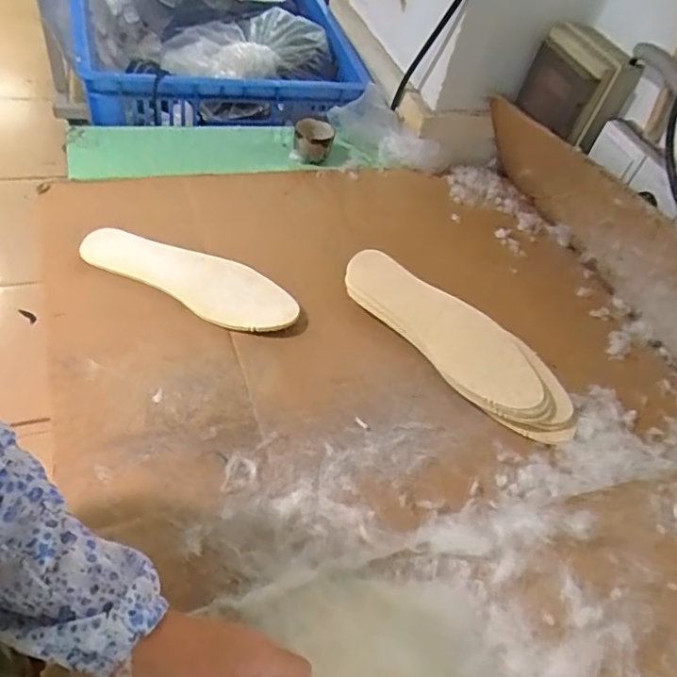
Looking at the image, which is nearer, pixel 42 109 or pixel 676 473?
pixel 676 473

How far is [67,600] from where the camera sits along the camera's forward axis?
0.999 feet

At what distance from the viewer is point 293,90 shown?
927 mm

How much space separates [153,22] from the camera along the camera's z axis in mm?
1100

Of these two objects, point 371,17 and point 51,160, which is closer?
point 371,17

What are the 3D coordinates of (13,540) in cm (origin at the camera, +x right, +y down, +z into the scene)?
(-18.0, 11.2, 30.9)

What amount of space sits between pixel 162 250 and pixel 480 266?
1.433 feet

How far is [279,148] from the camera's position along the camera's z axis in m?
0.915

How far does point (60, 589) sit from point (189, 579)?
0.163 meters

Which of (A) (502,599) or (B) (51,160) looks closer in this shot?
(A) (502,599)

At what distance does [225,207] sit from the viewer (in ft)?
2.508

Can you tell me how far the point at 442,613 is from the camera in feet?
1.423

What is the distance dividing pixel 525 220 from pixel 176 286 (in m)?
0.570

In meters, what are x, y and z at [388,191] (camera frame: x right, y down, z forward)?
(0.076, -0.225, 0.856)

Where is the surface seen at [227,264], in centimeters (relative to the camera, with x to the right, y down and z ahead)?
(-13.4, -9.0, 67.8)

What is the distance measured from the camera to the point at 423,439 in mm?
584

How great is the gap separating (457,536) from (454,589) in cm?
4.1

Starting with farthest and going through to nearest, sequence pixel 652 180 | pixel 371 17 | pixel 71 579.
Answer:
pixel 371 17 > pixel 652 180 > pixel 71 579

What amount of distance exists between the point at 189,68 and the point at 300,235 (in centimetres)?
41.7

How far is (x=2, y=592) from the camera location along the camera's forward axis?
308 millimetres

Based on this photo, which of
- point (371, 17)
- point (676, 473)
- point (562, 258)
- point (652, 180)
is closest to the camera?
point (676, 473)

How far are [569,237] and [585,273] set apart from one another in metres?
0.076

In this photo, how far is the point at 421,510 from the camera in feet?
1.726
